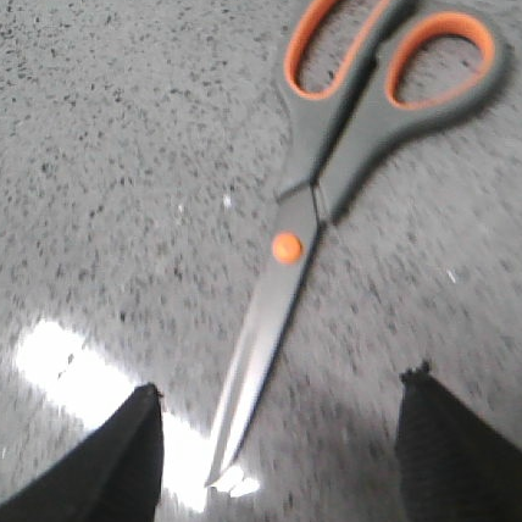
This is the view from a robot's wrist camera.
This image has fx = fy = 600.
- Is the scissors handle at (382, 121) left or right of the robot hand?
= right
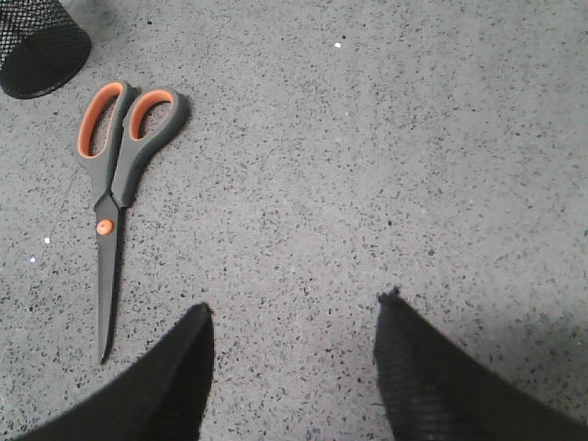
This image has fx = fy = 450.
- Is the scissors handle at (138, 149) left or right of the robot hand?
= left
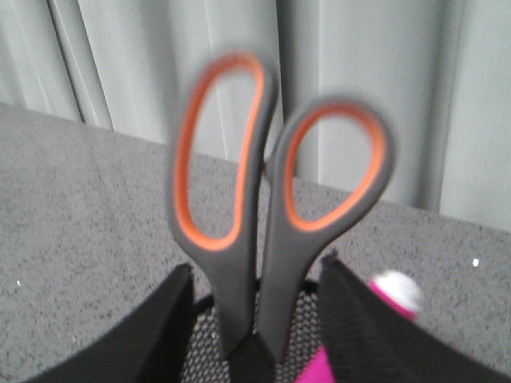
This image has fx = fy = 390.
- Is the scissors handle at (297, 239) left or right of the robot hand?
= right
